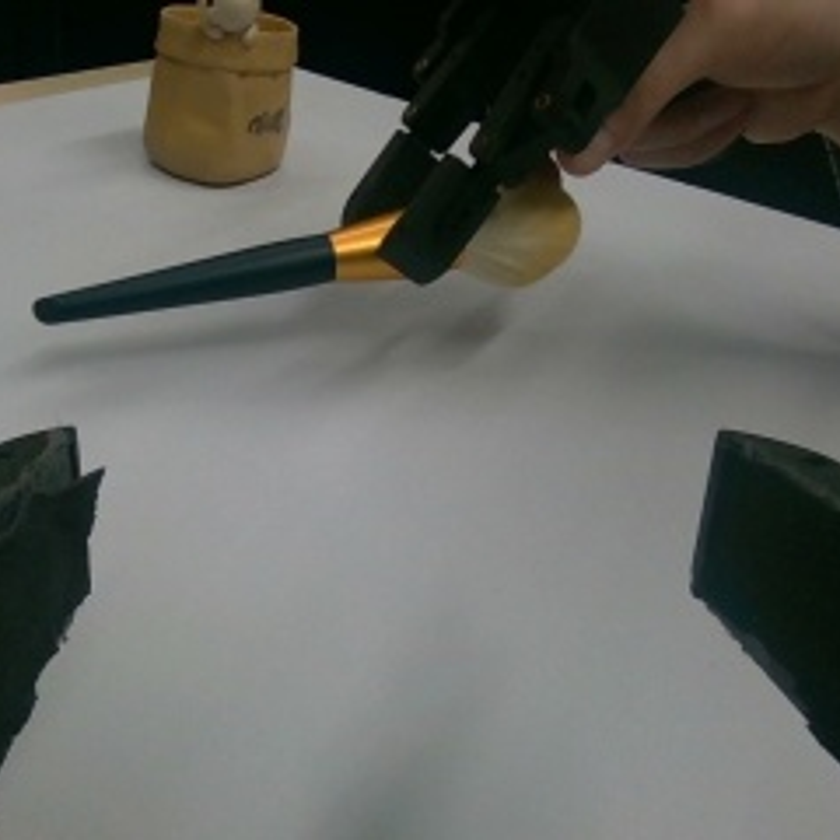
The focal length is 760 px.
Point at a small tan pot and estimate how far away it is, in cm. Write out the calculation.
Pixel: (218, 78)
Edges: (152, 88), (288, 106)
Size in the image = sqrt((288 - 152)**2 + (106 - 88)**2) = 137 px
True size ~ 7.1 cm
Distance from the camera = focal length * true size / size in the image = 760 * 7.1 / 137 = 39.4 cm
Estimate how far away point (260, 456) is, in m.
0.244
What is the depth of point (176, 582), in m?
0.200
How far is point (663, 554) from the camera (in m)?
0.239
